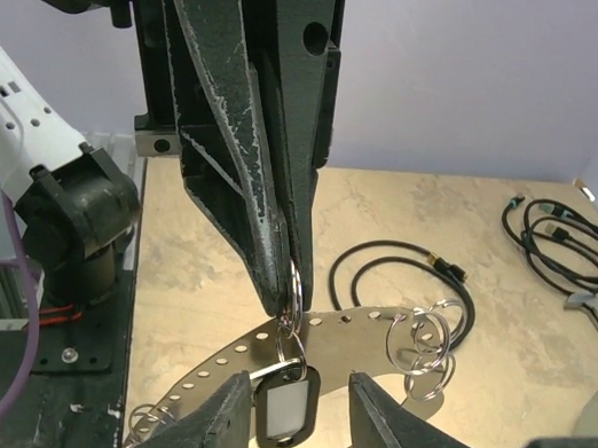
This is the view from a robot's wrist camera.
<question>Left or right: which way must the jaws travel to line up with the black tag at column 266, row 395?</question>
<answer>left</answer>
